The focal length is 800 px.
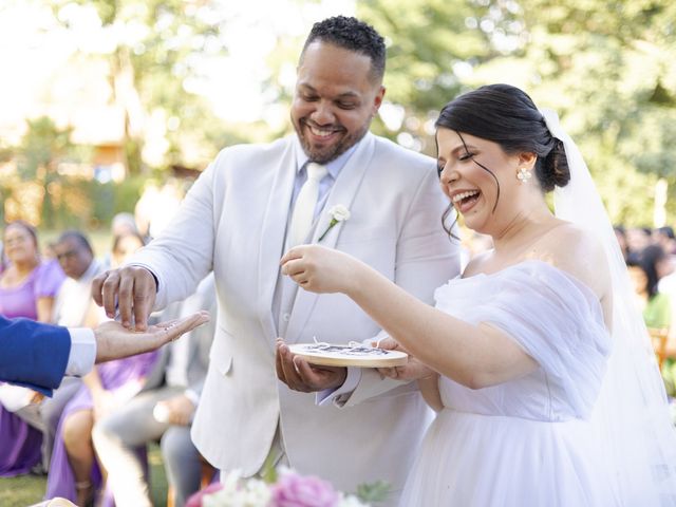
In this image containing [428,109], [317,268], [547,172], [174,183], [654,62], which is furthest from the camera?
[428,109]

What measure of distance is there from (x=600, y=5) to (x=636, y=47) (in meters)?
1.25

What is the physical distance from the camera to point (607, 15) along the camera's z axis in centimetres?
1838

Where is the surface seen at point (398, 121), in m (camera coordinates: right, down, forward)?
(2.07, -4.47, 27.23)

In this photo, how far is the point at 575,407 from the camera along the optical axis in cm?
247

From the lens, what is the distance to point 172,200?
8680mm

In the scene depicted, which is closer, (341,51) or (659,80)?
(341,51)

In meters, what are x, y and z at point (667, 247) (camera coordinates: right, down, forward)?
(4.30, -0.08, 10.45)

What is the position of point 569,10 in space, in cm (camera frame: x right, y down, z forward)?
(548, -576, 1894)

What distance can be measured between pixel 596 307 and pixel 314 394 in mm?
1009

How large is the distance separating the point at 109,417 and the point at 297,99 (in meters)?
3.09

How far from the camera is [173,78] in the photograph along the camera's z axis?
28.4 m

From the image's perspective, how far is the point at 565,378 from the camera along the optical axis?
7.79 feet

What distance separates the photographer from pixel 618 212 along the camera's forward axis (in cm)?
1934

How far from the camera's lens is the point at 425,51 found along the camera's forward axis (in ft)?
81.1

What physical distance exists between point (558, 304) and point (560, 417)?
1.31 ft

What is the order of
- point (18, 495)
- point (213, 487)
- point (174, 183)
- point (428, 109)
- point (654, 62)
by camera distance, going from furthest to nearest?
point (428, 109) > point (654, 62) > point (174, 183) > point (18, 495) > point (213, 487)

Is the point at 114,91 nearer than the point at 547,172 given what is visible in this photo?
No

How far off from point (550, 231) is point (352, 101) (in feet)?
2.75

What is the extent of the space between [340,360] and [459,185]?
2.31 ft

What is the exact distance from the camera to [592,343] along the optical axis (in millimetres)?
2400

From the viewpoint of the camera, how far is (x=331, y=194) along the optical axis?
2850 mm

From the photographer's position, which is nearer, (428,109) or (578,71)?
(578,71)
